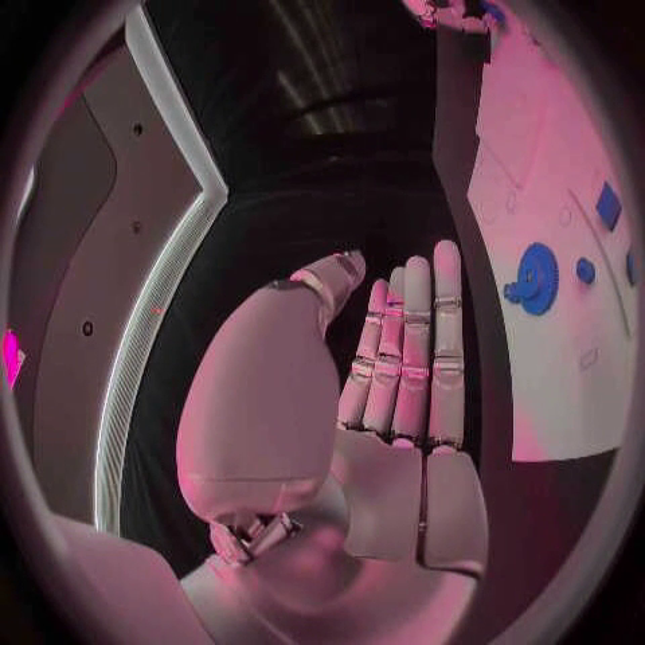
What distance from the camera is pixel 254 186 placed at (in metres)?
1.263

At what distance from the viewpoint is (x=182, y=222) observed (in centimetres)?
106.8

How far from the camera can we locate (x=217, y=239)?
1.107 m

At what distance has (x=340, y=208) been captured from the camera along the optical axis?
845 millimetres

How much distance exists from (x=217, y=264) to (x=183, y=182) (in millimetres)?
765

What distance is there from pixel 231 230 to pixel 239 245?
0.687ft

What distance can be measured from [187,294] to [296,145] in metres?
1.090

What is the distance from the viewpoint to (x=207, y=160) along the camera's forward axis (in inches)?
45.39

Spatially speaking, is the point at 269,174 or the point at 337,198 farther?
the point at 269,174

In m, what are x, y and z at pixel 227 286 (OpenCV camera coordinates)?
(-0.511, -0.154, 0.876)

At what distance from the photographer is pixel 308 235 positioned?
0.835 meters

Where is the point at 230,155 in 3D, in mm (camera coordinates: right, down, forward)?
(-793, -1136, 1166)

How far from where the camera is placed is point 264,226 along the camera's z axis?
983mm

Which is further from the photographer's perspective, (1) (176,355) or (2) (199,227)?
(2) (199,227)

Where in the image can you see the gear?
(538, 278)

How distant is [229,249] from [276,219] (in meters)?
0.333

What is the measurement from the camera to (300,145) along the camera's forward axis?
102.3 cm
